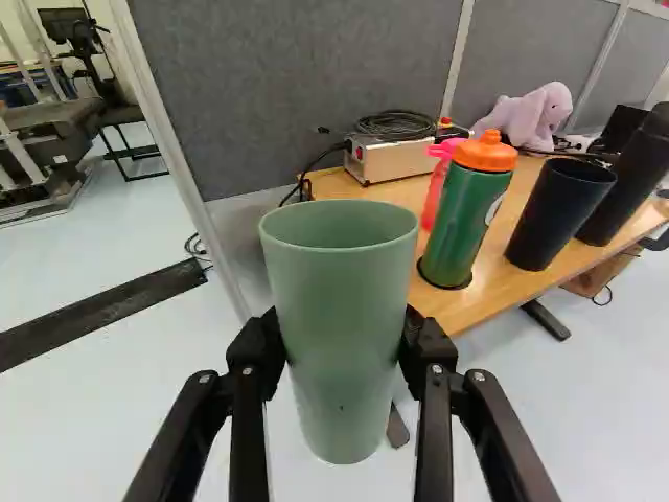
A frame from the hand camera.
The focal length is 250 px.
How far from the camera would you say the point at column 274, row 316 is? About 16.2 cm
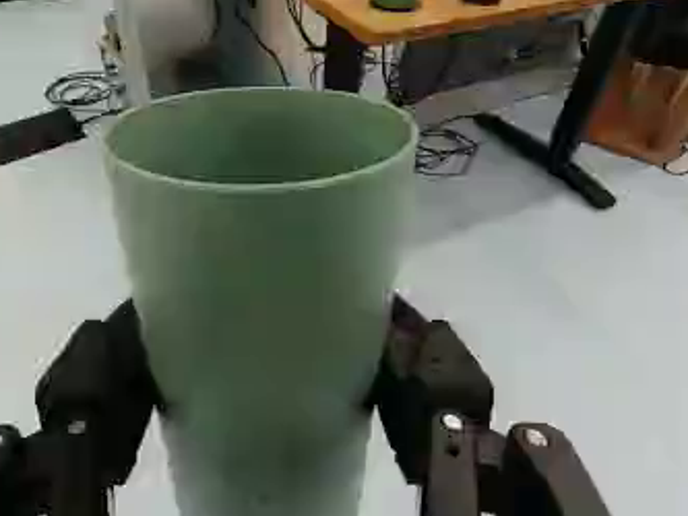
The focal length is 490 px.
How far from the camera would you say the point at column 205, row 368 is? About 11.7 cm
